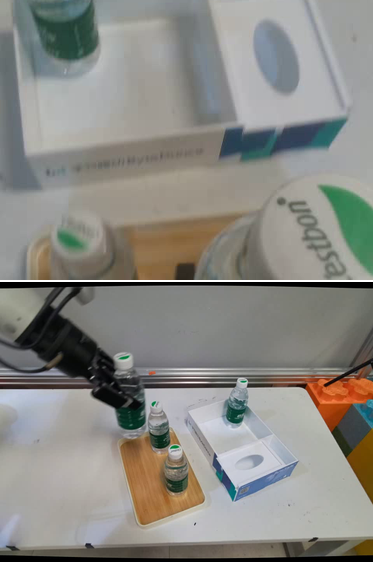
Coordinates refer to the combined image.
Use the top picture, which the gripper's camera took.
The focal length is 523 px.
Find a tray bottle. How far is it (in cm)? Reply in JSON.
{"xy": [82, 257], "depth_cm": 30.8}
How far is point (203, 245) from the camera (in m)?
0.504
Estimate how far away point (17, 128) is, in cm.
54.7
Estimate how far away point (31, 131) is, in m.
0.487
